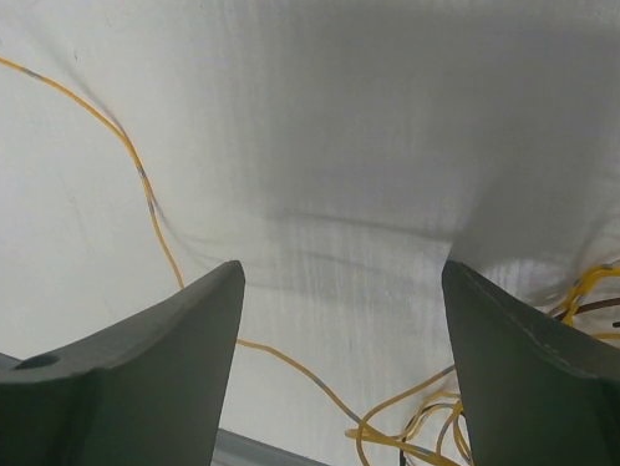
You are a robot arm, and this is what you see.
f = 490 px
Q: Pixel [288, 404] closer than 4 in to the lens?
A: no
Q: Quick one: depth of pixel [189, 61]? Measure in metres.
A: around 0.146 m
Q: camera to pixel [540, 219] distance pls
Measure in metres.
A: around 0.128 m
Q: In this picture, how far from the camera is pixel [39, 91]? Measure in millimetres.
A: around 178 mm
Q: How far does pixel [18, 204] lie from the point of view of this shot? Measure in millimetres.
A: around 222 mm
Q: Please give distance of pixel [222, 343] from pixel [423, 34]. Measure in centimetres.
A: around 9.3 cm
